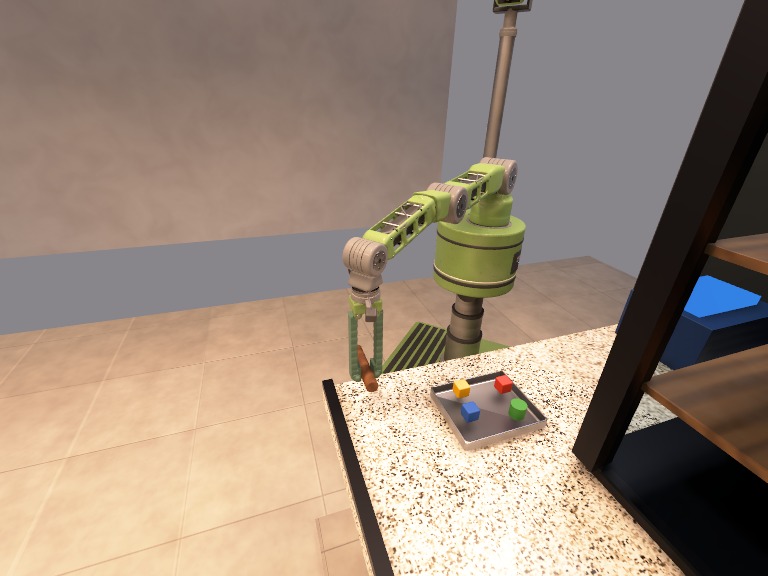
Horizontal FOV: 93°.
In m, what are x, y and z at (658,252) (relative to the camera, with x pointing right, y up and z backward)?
(0.448, 0.058, -0.594)

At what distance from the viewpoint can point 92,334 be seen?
9.160ft

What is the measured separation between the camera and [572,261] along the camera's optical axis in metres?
4.287

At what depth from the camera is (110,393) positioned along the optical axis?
2253 millimetres

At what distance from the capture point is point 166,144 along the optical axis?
13.168ft

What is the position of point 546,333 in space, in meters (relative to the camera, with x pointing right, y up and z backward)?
(1.316, -0.368, -2.944)

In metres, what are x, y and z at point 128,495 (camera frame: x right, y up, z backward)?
(-1.186, -0.963, -1.688)

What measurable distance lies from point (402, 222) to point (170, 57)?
13.809 ft

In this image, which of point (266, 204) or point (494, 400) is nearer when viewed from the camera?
point (494, 400)

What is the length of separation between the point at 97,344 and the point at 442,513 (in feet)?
9.722

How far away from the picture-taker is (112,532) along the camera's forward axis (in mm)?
1545

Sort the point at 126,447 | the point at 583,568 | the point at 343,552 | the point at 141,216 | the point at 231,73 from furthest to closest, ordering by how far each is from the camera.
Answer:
the point at 141,216
the point at 231,73
the point at 126,447
the point at 343,552
the point at 583,568

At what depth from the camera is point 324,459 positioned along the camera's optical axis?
187.8cm

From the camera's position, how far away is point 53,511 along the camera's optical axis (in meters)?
1.616

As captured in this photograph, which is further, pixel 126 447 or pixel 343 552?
pixel 126 447

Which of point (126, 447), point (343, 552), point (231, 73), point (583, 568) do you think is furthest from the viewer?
point (231, 73)

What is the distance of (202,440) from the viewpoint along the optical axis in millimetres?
1964

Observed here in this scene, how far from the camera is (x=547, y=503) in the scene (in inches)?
29.90

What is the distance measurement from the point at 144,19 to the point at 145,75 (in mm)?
483

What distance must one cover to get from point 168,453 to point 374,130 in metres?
4.124

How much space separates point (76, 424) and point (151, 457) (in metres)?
0.568

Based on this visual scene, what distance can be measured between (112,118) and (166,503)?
3.902 metres

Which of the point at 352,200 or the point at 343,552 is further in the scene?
the point at 352,200
